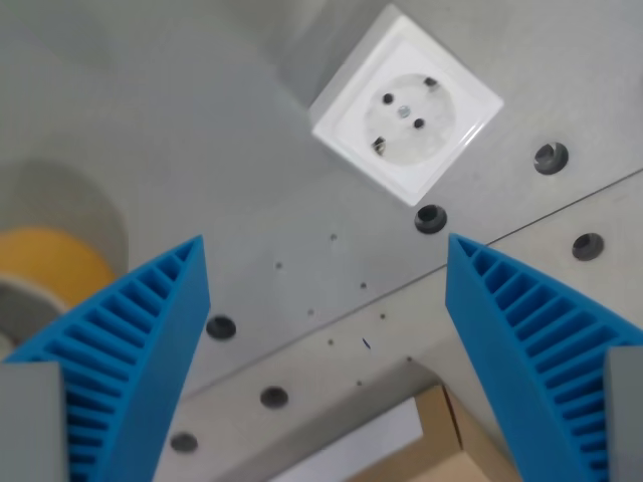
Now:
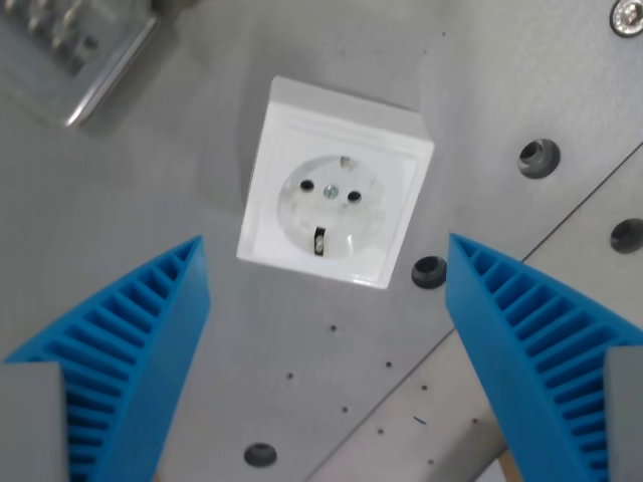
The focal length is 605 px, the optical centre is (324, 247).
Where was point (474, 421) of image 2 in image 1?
[409, 359]
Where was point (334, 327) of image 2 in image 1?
[334, 237]
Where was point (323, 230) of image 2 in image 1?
[383, 140]
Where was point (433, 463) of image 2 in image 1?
[361, 385]
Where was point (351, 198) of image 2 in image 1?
[416, 123]
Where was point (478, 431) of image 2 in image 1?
[409, 369]
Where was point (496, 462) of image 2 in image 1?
[412, 399]
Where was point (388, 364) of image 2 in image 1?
[363, 285]
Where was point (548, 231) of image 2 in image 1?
[532, 220]
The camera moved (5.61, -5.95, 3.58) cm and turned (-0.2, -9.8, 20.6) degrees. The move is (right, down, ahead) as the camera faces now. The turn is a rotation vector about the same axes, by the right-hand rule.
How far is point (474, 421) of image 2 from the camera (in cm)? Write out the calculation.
In image 1: (409, 359)
Lens distortion: small
Corrected for the turn = (409, 359) rotated by (0.2, 9.8, -20.6) degrees = (552, 304)
Disparity in y = 304 - 421 = -117 px
Pixels from centre = 304 - 247 = 57 px
Depth = (focal length * move down - pixels from centre * move ahead) / disparity = (605 * (-5.95) - 57 * 3.58) / (-117) = (-3599.75 - 204.06) / (-117) = -3803.81 / (-117) = 32.5 cm
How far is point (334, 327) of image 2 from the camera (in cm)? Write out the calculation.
In image 1: (334, 237)
Lens distortion: small
Corrected for the turn = (334, 237) rotated by (0.2, 9.8, -20.6) degrees = (432, 213)
Disparity in y = 213 - 327 = -114 px
Pixels from centre = 213 - 247 = -34 px
Depth = (focal length * move down - pixels from centre * move ahead) / disparity = (605 * (-5.95) - (-34) * 3.58) / (-114) = (-3599.75 - (-121.72)) / (-114) = -3478.03 / (-114) = 30.5 cm
